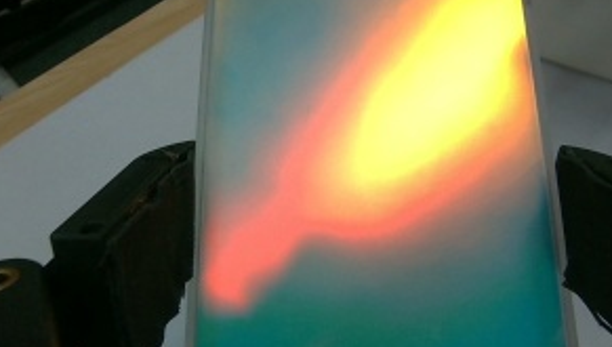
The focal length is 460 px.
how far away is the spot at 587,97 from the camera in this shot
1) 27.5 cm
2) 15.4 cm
1
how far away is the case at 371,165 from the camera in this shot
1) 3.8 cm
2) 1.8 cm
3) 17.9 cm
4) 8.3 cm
4
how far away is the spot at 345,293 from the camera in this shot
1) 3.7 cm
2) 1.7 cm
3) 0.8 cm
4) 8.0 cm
4
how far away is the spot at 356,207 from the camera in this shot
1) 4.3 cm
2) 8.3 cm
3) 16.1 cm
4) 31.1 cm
2
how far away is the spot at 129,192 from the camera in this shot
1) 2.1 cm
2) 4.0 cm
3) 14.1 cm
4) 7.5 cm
4
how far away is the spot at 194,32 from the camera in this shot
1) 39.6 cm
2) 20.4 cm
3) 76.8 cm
1
